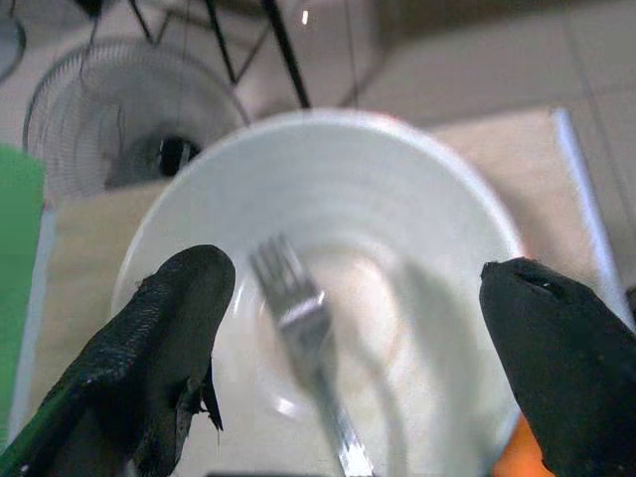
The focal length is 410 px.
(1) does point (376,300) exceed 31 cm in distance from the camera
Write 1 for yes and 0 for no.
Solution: 0
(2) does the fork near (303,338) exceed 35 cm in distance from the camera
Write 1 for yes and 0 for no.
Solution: 0
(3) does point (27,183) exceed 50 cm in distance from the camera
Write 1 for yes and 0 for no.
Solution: 0
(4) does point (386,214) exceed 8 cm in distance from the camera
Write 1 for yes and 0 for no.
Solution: 1
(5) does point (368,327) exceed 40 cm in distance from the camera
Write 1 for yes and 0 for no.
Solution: 0
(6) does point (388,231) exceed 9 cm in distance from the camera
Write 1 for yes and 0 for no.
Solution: 1
